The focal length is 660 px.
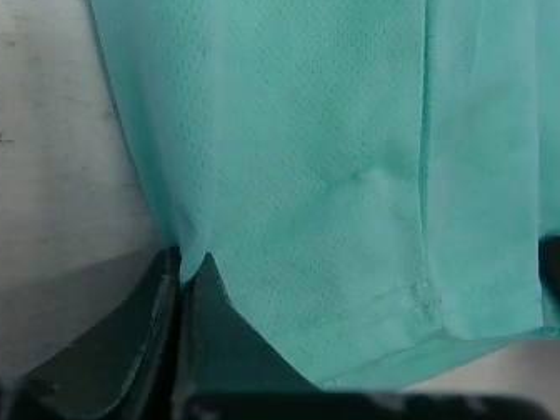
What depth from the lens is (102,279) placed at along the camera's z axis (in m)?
0.14

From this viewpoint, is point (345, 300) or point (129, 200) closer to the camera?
point (129, 200)

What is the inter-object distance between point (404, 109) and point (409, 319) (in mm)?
61

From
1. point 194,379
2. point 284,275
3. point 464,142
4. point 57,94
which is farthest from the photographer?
point 464,142

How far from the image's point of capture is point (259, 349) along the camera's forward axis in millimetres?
89

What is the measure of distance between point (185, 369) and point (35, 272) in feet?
0.20

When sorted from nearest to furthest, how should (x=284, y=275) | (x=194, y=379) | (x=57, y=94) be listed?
(x=194, y=379) < (x=57, y=94) < (x=284, y=275)

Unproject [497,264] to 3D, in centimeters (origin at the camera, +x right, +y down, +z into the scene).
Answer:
(7.0, 1.7, 22.1)

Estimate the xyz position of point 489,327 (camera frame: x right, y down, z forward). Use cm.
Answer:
(6.8, 3.8, 22.3)

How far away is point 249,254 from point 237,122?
1.27 inches

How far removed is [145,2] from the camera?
12.7 cm

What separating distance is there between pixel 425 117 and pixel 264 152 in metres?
0.06

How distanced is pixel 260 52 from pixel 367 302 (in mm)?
76

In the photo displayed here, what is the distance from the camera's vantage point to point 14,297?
5.05 inches

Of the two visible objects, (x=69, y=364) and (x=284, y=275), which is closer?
(x=69, y=364)

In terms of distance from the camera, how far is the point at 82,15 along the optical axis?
127mm

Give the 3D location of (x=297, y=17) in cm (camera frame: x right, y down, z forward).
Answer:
(0.4, -4.6, 15.6)

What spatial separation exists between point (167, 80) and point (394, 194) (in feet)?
0.26

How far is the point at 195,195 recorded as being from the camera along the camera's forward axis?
5.45 inches

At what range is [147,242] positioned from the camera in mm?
147

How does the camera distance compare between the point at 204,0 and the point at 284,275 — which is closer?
the point at 204,0

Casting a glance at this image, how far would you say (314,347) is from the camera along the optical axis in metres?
0.18

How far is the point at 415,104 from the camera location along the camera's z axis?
18.3 centimetres
